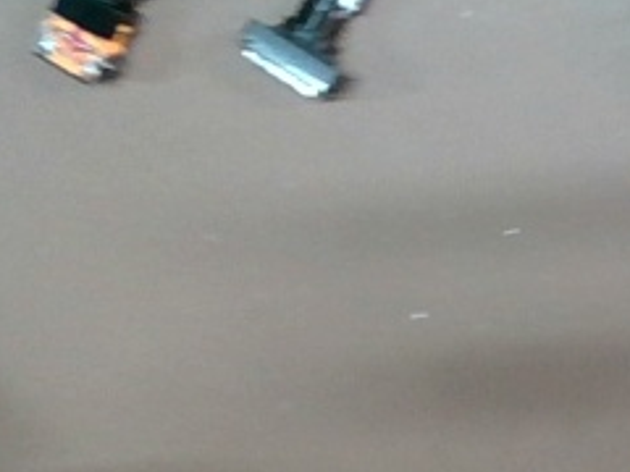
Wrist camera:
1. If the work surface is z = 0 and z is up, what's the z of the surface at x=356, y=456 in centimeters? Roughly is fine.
0 cm
